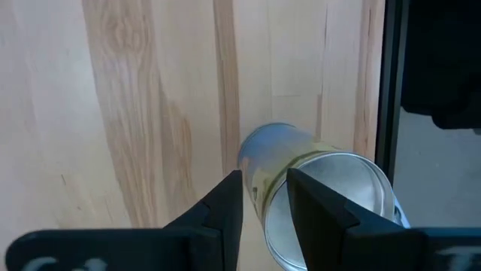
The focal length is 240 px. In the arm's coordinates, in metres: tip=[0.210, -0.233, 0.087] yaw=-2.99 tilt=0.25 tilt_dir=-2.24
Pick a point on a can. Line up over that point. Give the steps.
Can: pixel (279, 147)
Spot straight below the gripper: (234, 141)
Offset right in the picture ≈ 0.017 m
Offset up in the picture ≈ 0.007 m, after correcting for the viewing angle (in raw pixels, the point is below the landing spot)
Picture right, in the arm's axes = (cos(yaw), sin(yaw)) = (cos(-2.99), sin(-2.99)) = (-0.989, -0.151)
Picture up, in the arm's axes = (-sin(yaw), cos(yaw)) = (0.151, -0.989)
Move = offset right × picture right + offset up × picture up = 0.017 × (-0.989, -0.151) + 0.007 × (0.151, -0.989) = (-0.016, -0.009) m
Goal = tip + move = (0.210, -0.233) + (-0.016, -0.009) = (0.194, -0.242) m
Length of the move = √((-0.016)² + (-0.009)²) = 0.018 m
Lined up to begin with (within 0.02 m)? 0.018 < 0.02, so yes
